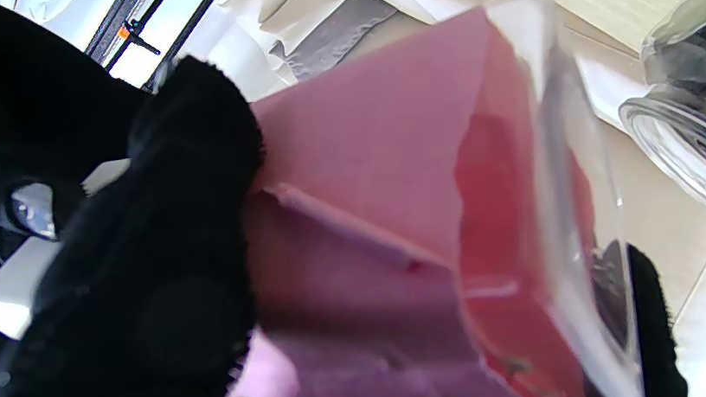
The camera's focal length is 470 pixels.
### From the camera's point of view, is pixel x=362, y=183 or pixel x=19, y=130 farther away?
Pixel x=19, y=130.

### Let me know the depth of pixel x=18, y=49. Round it.
Approximately 19 centimetres.

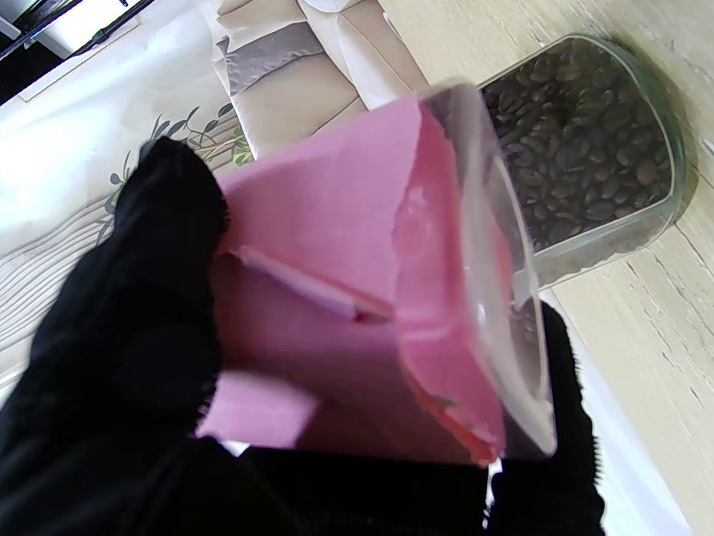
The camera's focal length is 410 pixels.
### From the camera's point of view, is pixel x=503, y=88 or pixel x=634, y=359 farther away?
Pixel x=634, y=359.

### Let me know the depth of pixel x=361, y=44. Round it.
Approximately 74 centimetres.

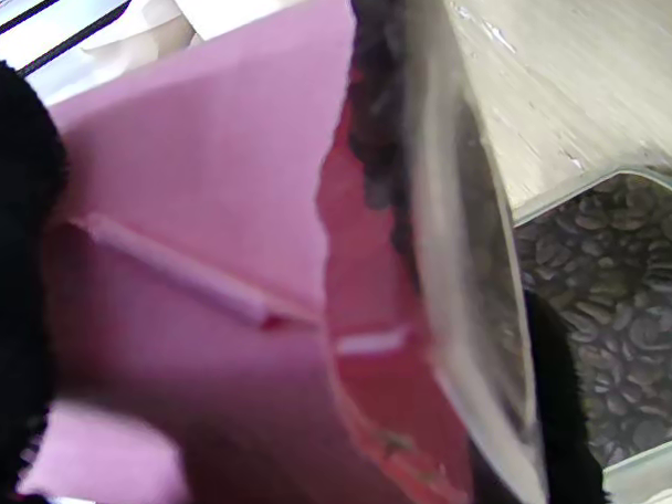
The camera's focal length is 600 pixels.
### From the camera's point of view, is pixel x=533, y=119 or pixel x=520, y=180 farther away?
Pixel x=520, y=180.

### Let me know the depth of pixel x=581, y=8. Round it.
Approximately 25 centimetres.

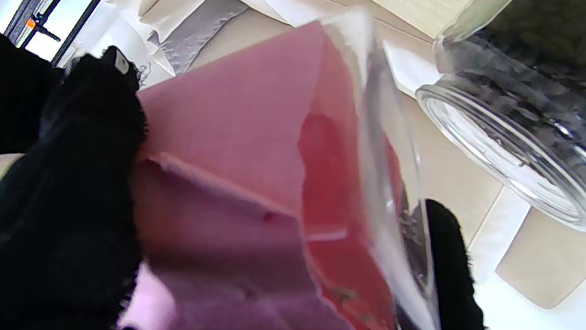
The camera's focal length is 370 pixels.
### From the camera's point of view, is pixel x=220, y=238 or pixel x=567, y=78 farther away?
Pixel x=567, y=78.

### Let me know the depth of pixel x=16, y=84. Round it.
Approximately 18 centimetres.

